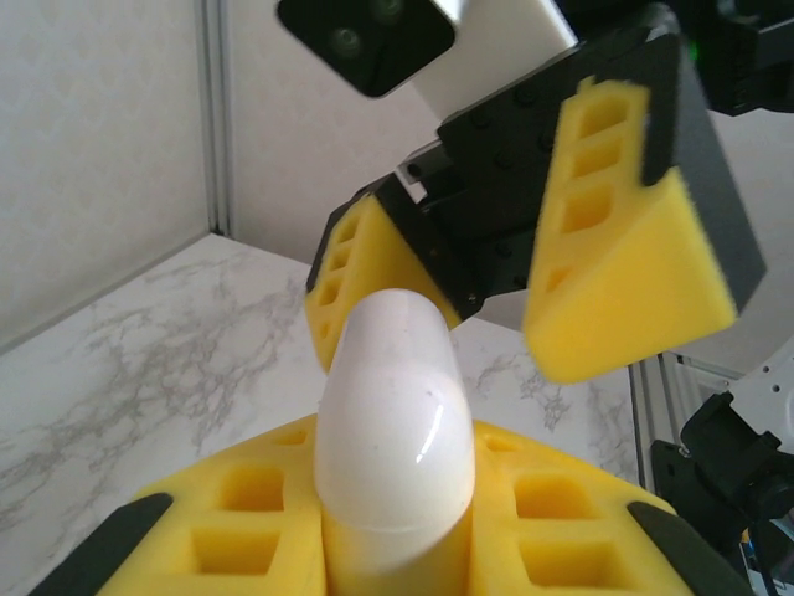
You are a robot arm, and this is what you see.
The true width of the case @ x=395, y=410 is 21 millimetres.
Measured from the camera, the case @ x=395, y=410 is 59 millimetres away.
